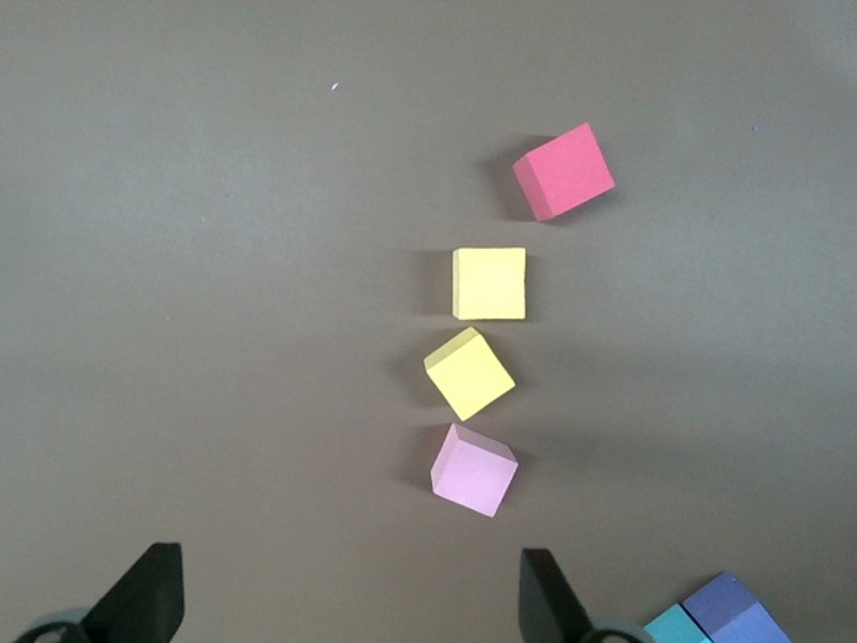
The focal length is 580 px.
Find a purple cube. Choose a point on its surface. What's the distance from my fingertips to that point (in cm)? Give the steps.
Where the fingertips would meet: pixel (352, 578), depth: about 16.4 cm
Purple cube: pixel (724, 608), depth: about 58.1 cm
Forward = object depth - fingertip depth = 58.1 - 16.4 = 41.7 cm
Right of the fingertips: about 35.5 cm
Down from the fingertips: about 19.0 cm
Total distance = sqrt(forward^2 + right^2 + down^2) = sqrt(41.7^2 + 35.5^2 + 19.0^2) = 58.0 cm
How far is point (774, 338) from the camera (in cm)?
58.1
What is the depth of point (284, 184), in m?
0.566
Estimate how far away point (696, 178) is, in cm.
55.9
